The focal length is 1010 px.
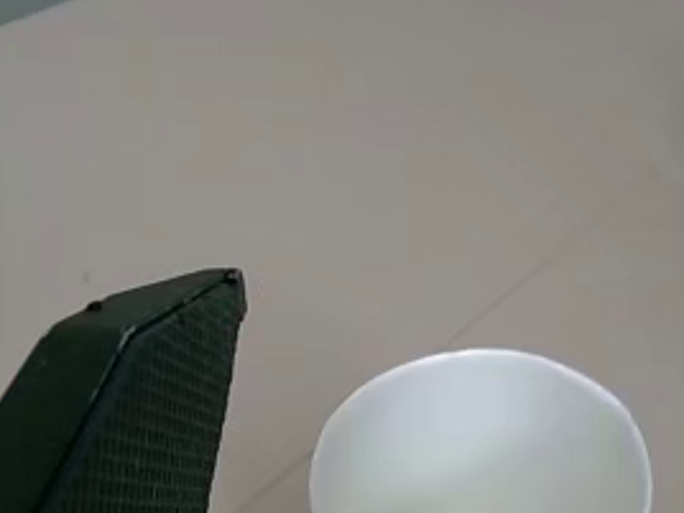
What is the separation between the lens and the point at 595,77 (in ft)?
1.662

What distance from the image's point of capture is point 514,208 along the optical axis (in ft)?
1.408

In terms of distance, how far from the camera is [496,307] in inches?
15.02

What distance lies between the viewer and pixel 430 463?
245 mm

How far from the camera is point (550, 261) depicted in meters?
0.398

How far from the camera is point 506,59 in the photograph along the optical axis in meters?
0.533

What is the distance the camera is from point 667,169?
0.435 metres
